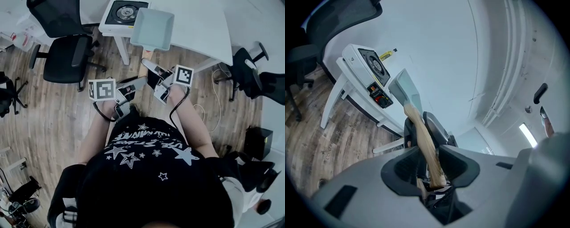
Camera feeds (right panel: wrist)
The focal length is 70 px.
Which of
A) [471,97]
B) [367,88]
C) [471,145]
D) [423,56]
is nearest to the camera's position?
[367,88]

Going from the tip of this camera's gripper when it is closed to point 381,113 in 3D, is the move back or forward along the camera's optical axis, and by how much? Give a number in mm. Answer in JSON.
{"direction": "forward", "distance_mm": 236}

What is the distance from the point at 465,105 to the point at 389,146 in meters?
1.897

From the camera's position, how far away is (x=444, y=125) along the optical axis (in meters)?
1.989

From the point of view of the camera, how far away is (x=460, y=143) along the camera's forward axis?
235.5 cm

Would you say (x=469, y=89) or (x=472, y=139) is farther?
(x=472, y=139)

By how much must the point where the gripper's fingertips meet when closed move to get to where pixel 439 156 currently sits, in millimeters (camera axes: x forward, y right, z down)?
(-10, 10, 18)

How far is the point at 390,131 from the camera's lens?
1375mm

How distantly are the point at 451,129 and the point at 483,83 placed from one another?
5.951 ft

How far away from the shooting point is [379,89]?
0.820 ft

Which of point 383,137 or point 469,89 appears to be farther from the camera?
point 469,89

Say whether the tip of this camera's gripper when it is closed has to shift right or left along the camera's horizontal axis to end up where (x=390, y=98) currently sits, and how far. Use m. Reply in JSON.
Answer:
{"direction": "left", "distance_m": 0.196}

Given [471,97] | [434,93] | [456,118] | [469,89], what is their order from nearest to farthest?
1. [434,93]
2. [469,89]
3. [471,97]
4. [456,118]

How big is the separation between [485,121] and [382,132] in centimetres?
329.5

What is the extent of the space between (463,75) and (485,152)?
9.257 ft

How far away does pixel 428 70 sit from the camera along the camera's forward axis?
32.08 inches

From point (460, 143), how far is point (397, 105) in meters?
2.666

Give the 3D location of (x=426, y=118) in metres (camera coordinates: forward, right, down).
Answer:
(0.110, -0.004, 0.008)

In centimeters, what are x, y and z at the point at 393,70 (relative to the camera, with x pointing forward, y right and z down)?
(67.4, -42.3, -51.2)

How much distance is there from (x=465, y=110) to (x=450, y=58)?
1.512 metres

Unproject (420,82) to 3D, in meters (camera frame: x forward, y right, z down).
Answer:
(0.896, -0.108, -0.445)

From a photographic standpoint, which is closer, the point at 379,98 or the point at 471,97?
the point at 379,98

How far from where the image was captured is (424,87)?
0.970 meters

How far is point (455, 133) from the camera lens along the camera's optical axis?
2.604m

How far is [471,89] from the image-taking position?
132.5cm

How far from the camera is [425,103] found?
1190 millimetres

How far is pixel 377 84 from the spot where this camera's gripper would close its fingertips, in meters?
0.319
